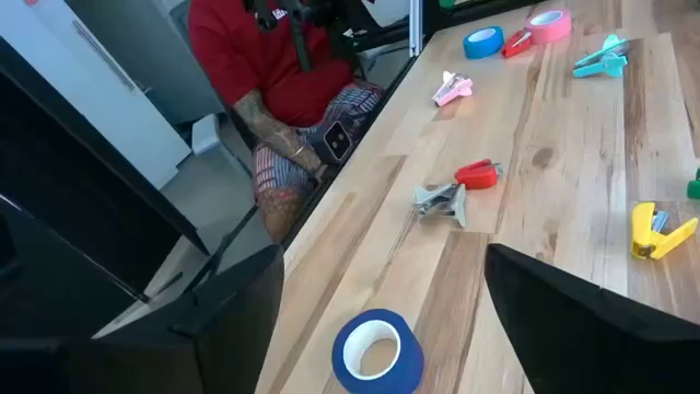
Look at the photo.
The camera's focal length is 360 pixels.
[request] Does the yellow mini stapler at (x=652, y=244) appear on the left or right relative to the tool tip?
[reply] Right.
[request] Where's the dark blue roll at (x=409, y=360) relative to the claw, left or right?
[reply] Right.
[request] What's the vertical misalignment between the gripper heading and the dark blue roll at (x=409, y=360), seen in the wrist cam?
[reply] 12.6cm down.
